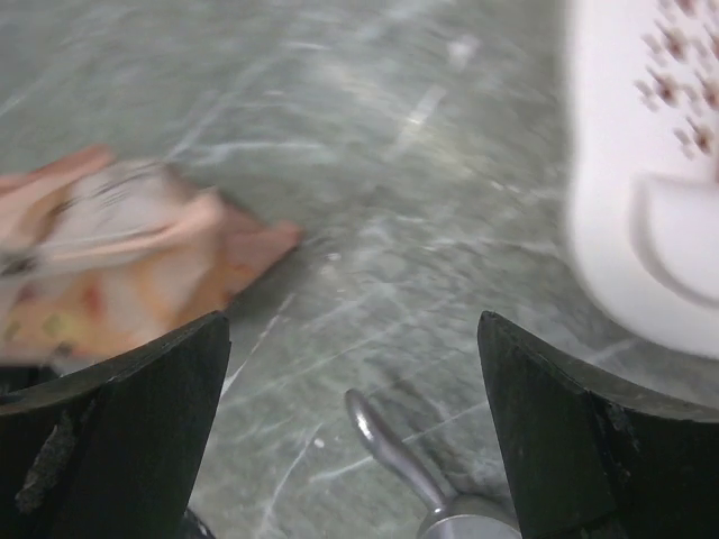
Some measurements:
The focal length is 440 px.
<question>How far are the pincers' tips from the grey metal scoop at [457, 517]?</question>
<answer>7.4 in from the fingertips.</answer>
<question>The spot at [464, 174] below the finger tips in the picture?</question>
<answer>No.</answer>
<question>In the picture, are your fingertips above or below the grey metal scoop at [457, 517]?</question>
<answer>The fingertips appear above the grey metal scoop at [457, 517] in the picture.</answer>
